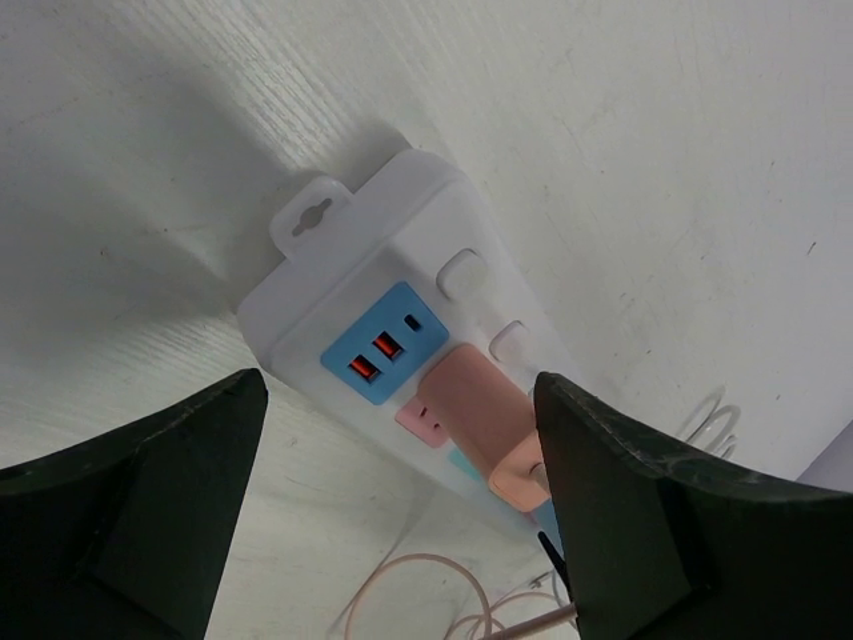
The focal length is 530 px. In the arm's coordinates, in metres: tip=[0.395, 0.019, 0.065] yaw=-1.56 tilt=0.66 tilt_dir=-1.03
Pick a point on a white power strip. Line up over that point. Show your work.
White power strip: pixel (397, 272)
Spot straight below the gripper: (373, 359)
Error right in the image ≈ 0.010 m
Error up in the image ≈ 0.026 m
Image right, in the arm's axes = (cos(yaw), sin(yaw)) = (cos(-1.56), sin(-1.56)) = (0.011, -1.000)
Image up, in the arm's axes = (-sin(yaw), cos(yaw)) = (1.000, 0.011)
Move = error right * image right + error up * image up = 0.010 * (0.011, -1.000) + 0.026 * (1.000, 0.011) = (0.026, -0.010) m
Target = tip + move = (0.395, 0.019) + (0.026, -0.010) = (0.421, 0.009) m
Distance to move = sqrt(0.026^2 + (-0.010)^2) = 0.028 m
Lined up before the move (within 0.02 m)? 0.028 >= 0.02, so no
